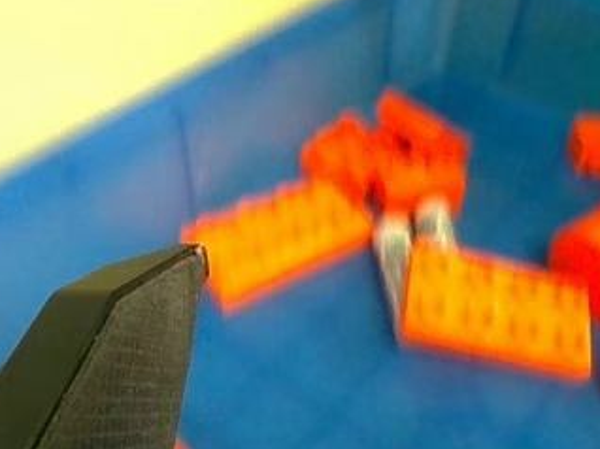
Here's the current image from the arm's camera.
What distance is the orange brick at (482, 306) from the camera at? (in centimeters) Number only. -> 22.6
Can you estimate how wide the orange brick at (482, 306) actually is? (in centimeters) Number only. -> 3.2
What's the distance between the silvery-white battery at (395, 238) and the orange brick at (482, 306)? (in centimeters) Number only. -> 4.2
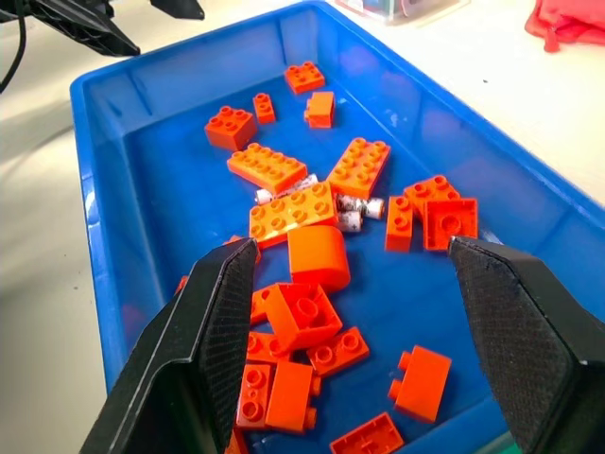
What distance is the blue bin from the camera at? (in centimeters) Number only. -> 28.1
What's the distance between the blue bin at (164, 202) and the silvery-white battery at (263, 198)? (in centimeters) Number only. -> 7.8
